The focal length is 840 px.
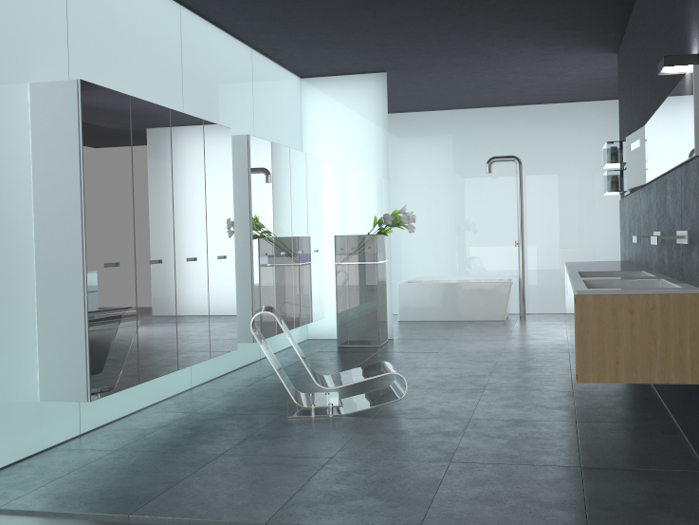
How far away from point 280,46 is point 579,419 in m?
5.93

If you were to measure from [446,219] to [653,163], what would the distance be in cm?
852

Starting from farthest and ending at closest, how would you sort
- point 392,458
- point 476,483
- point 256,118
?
point 256,118, point 392,458, point 476,483

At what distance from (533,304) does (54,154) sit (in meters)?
10.9

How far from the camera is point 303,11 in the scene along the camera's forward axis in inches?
341

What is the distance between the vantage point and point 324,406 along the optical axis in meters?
6.82

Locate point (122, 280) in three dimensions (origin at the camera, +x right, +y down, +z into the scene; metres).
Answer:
(-1.68, 0.13, 6.27)

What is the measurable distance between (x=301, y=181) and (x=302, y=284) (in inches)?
51.2

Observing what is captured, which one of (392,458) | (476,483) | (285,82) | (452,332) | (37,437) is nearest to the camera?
(476,483)

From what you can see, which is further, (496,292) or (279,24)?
(496,292)

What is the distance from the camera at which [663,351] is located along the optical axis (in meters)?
4.94

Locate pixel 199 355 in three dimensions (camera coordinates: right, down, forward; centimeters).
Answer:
(-135, 83, 758)

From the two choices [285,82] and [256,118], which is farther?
[285,82]

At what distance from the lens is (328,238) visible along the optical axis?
39.6 ft

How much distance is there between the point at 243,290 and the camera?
899 centimetres

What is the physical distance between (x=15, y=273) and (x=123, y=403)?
1795 mm

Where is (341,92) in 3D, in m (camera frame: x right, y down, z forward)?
(-0.11, -2.42, 11.96)

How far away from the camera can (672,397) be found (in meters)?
6.41

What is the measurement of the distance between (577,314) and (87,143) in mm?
3466

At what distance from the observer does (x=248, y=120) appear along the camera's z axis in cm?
1000

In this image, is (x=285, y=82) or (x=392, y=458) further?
(x=285, y=82)

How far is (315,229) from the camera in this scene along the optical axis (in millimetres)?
11271

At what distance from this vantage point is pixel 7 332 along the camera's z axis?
5578 mm
